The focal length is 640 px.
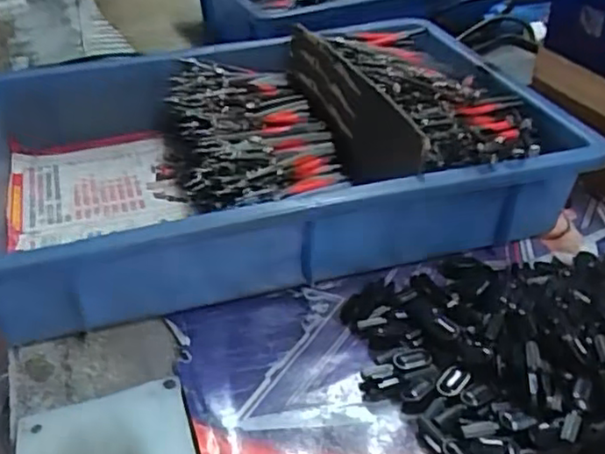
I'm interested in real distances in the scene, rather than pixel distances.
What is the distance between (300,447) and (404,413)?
63 millimetres

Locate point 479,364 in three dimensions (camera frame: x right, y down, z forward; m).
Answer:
(0.101, 0.079, 0.371)

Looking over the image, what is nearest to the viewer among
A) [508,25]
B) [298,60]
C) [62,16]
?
[298,60]

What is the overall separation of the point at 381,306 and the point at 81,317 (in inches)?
7.56

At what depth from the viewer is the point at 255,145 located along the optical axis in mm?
489

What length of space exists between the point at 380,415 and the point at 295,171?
0.192 m

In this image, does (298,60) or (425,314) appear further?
(298,60)

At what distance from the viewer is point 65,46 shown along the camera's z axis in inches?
34.43

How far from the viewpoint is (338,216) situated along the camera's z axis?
0.405m

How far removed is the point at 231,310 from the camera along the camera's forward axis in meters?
0.428

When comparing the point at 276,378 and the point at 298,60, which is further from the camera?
the point at 298,60

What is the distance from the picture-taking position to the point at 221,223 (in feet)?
1.246

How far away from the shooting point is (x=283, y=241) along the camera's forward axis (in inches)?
16.40

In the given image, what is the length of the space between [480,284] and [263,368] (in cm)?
15.3

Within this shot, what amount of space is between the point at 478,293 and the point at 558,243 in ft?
0.376

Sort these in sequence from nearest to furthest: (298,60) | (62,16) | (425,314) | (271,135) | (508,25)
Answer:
(425,314) → (271,135) → (298,60) → (508,25) → (62,16)

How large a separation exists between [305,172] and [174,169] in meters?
0.152

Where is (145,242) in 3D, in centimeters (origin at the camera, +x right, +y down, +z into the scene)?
(-9.2, 0.9, 36.9)

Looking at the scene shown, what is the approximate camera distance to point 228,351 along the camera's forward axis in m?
0.398

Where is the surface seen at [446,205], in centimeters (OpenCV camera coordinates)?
(9.5, -1.4, 43.2)

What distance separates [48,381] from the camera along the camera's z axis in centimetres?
37.7

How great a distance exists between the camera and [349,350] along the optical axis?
1.313ft

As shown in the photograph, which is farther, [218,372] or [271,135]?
[271,135]
